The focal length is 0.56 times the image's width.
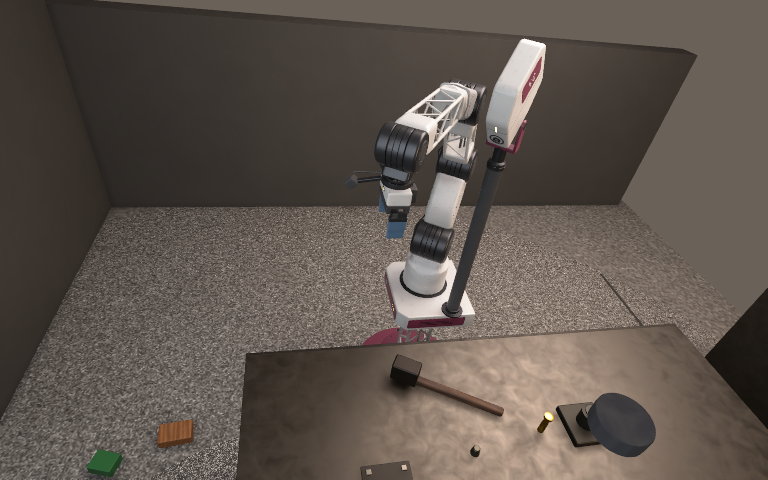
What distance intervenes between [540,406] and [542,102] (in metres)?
2.54

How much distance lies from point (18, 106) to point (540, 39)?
10.260ft

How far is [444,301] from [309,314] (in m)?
1.06

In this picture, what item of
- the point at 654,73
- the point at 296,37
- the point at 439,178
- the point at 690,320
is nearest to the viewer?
the point at 439,178

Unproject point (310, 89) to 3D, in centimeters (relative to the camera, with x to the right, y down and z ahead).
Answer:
(-49.1, -100.6, 295.1)

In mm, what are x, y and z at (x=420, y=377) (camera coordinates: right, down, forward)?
(120, 451, 1447)

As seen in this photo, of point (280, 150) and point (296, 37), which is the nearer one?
point (296, 37)

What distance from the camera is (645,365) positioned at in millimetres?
1629

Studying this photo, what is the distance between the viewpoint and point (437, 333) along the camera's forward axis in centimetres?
265.3

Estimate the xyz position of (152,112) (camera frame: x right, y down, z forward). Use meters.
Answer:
(-1.504, -0.828, 2.867)

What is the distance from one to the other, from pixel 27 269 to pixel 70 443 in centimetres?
88.6

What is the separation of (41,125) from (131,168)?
745 mm

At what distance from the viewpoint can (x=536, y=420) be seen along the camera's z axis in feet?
4.60

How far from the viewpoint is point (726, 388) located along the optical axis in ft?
5.21

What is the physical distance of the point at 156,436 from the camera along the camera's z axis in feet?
6.54

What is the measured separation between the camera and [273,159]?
322.3cm

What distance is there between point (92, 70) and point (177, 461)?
2.28 metres

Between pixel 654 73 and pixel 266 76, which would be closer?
pixel 266 76

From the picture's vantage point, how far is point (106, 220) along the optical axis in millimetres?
3120

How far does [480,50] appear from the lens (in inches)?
117.51

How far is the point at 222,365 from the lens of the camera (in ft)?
7.60

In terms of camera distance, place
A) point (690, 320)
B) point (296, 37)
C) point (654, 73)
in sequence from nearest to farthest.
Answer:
point (296, 37)
point (690, 320)
point (654, 73)

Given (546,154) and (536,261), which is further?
(546,154)
